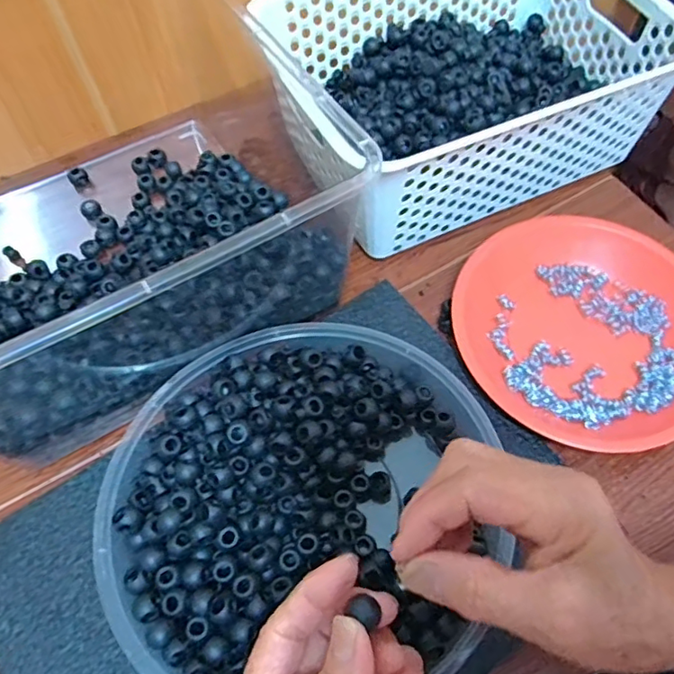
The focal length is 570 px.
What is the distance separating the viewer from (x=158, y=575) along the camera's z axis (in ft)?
1.06

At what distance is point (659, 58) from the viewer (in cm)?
46.7

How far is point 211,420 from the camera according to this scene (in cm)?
35.3

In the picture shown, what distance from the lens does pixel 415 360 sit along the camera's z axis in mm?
380

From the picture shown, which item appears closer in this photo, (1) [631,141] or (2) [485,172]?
(2) [485,172]

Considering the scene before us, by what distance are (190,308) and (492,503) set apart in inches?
10.32

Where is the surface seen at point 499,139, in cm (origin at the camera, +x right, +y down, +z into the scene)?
(11.5, -13.7, 40.2)

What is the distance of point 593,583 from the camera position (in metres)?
0.20

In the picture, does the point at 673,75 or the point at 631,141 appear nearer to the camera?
the point at 673,75

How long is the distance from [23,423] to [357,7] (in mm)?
408

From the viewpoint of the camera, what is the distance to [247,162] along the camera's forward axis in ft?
1.70

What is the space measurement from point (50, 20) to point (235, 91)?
0.17 m

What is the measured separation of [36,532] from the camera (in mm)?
365

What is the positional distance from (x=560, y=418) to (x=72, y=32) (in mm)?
471

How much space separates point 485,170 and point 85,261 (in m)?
0.32

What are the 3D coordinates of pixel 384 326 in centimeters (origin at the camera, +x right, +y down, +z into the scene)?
(3.7, -0.7, 43.1)

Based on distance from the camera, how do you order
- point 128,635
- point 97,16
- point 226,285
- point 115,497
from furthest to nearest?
point 97,16, point 226,285, point 115,497, point 128,635

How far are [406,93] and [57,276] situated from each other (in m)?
0.31

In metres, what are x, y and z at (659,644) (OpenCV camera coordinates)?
(0.123, 0.118, 0.201)

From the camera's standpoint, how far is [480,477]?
0.714ft

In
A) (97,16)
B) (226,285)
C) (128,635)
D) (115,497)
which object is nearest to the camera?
(128,635)

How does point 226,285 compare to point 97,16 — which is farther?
point 97,16

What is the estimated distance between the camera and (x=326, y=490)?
36.3cm
